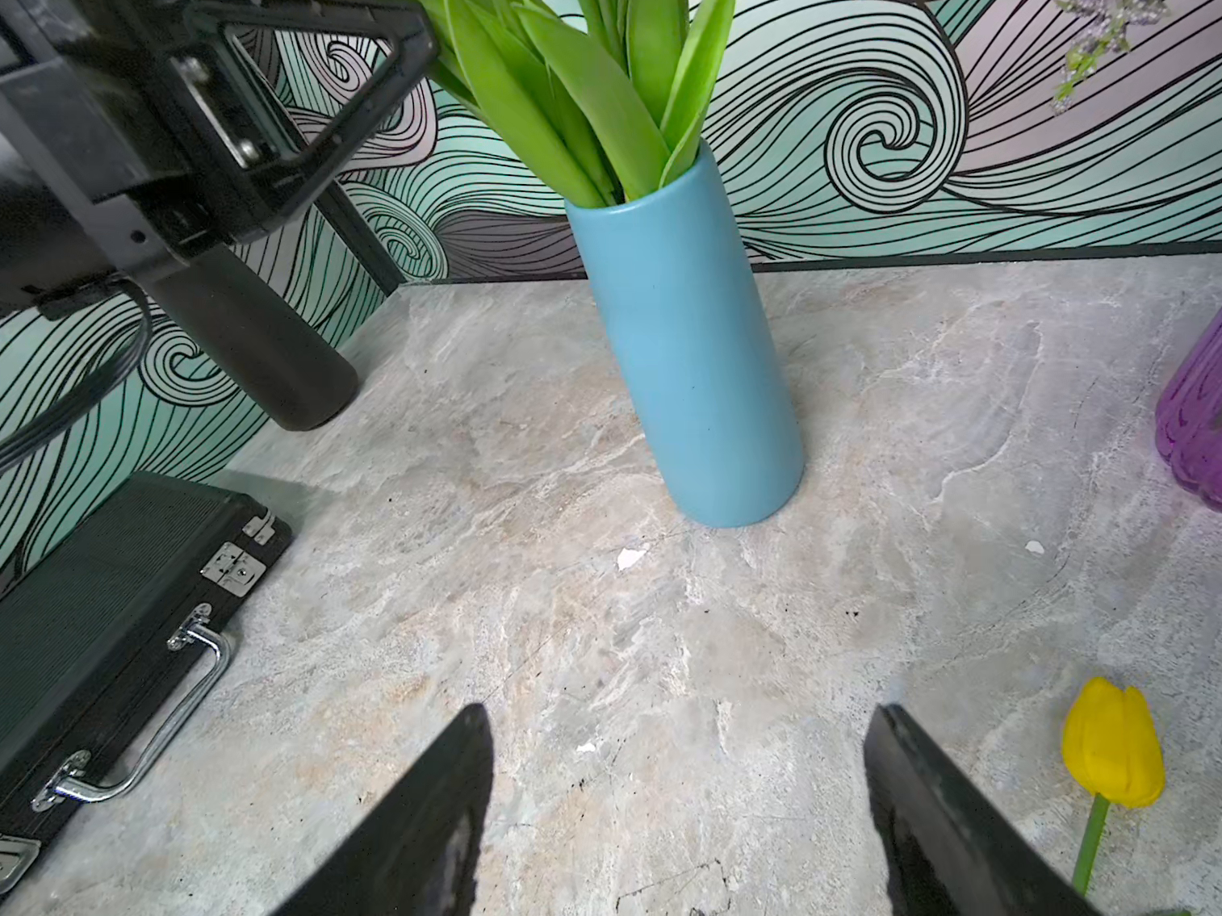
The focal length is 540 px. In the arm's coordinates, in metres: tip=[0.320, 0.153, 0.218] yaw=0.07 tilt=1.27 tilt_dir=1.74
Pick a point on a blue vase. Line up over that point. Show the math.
Blue vase: at (666, 261)
Spot straight below the gripper: (815, 907)
Offset right in the image ≈ -0.012 m
Offset up in the image ≈ 0.192 m
Image right, in the arm's axes = (cos(yaw), sin(yaw)) = (cos(0.07), sin(0.07)) = (0.998, 0.070)
Image up, in the arm's axes = (-sin(yaw), cos(yaw)) = (-0.070, 0.998)
Move = offset right × image right + offset up × image up = -0.012 × (0.998, 0.070) + 0.192 × (-0.070, 0.998) = (-0.025, 0.191) m
Goal = tip + move = (0.320, 0.153) + (-0.025, 0.191) = (0.295, 0.344) m
Distance to move = √((-0.025)² + 0.191²) = 0.193 m
Lined up before moving (within 0.02 m)? 0.193 ≥ 0.02, so no
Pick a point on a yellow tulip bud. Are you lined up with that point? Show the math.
Yellow tulip bud: at (1112, 756)
Spot straight below the gripper: (815, 907)
Offset right in the image ≈ 0.131 m
Offset up in the image ≈ 0.040 m
Image right, in the arm's axes = (cos(yaw), sin(yaw)) = (cos(0.07), sin(0.07)) = (0.998, 0.070)
Image up, in the arm's axes = (-sin(yaw), cos(yaw)) = (-0.070, 0.998)
Move = offset right × image right + offset up × image up = 0.131 × (0.998, 0.070) + 0.040 × (-0.070, 0.998) = (0.128, 0.049) m
Goal = tip + move = (0.320, 0.153) + (0.128, 0.049) = (0.448, 0.202) m
Distance to move = √(0.128² + 0.049²) = 0.137 m
Lined up (within 0.02 m)? 0.137 ≥ 0.02, so no
